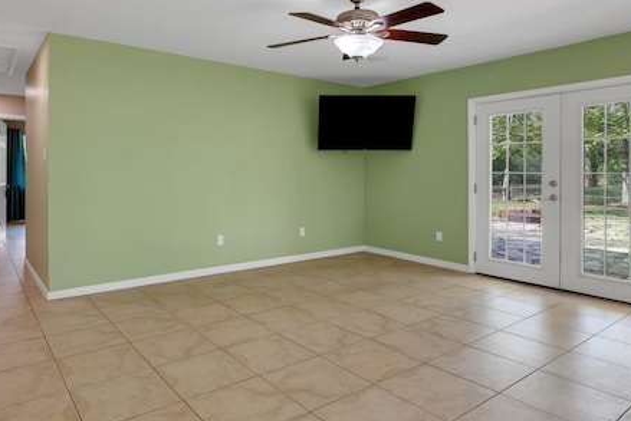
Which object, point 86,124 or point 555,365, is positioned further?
point 86,124

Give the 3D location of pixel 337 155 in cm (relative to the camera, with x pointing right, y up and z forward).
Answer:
(29, 79, 630)

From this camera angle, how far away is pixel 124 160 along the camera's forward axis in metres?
4.30

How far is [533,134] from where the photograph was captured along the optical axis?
15.9 ft

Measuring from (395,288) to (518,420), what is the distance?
2.41 meters

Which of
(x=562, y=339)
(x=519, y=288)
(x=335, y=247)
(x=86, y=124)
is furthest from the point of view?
(x=335, y=247)

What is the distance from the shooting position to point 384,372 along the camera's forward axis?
2.79m

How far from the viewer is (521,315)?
156 inches

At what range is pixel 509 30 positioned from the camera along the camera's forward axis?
157 inches

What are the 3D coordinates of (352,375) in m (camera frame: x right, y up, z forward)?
(0.21, -0.97, 2.73)

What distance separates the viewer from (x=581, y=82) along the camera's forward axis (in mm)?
4403

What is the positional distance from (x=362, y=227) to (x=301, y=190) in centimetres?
131

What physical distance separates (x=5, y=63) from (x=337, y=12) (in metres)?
4.13

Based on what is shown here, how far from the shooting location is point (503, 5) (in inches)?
133

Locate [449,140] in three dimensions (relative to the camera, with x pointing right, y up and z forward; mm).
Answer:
(1628, 881, 5556)

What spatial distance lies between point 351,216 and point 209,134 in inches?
101

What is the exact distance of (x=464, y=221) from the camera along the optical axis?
5459mm

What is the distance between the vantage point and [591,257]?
15.0 ft

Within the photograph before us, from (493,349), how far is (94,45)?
4265 mm

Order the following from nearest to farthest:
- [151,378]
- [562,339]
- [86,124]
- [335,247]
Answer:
[151,378] < [562,339] < [86,124] < [335,247]

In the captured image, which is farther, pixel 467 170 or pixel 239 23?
pixel 467 170

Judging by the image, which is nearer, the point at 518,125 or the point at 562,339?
the point at 562,339

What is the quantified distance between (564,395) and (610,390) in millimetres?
302
